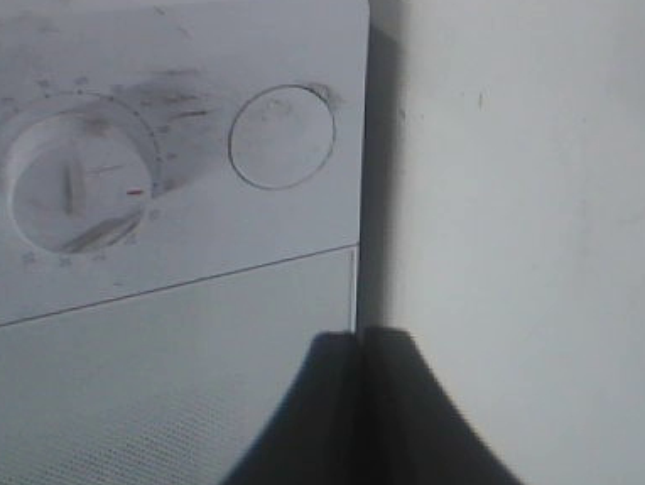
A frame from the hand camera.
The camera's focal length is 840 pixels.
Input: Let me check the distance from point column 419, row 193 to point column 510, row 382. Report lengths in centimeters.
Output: ~6.9 cm
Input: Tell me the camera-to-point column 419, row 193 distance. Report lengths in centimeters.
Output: ~28.1 cm
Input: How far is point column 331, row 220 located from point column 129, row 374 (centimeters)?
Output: ~8.3 cm
